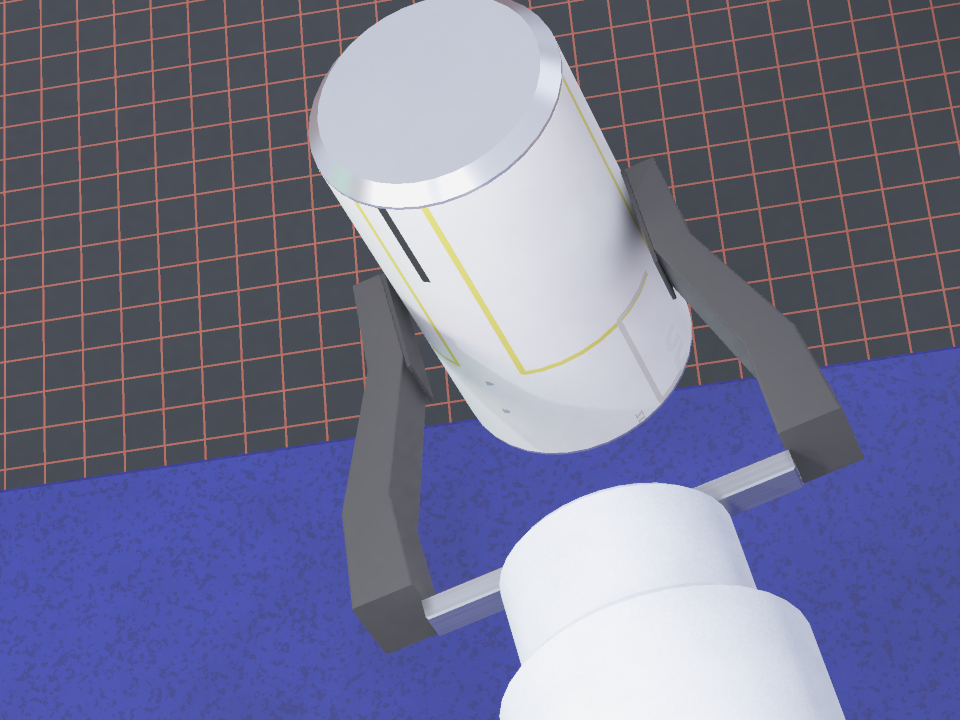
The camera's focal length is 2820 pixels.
the point at [738, 476] distance from viewpoint (m): 0.662
the can at [502, 221] camera range (m): 0.681
the point at [585, 489] camera distance (m): 0.956
lens-to-point at [2, 197] distance (m): 2.034
straight-line distance the point at [260, 359] to the point at [755, 579] (m): 1.036
the point at [507, 109] depth value (m): 0.674
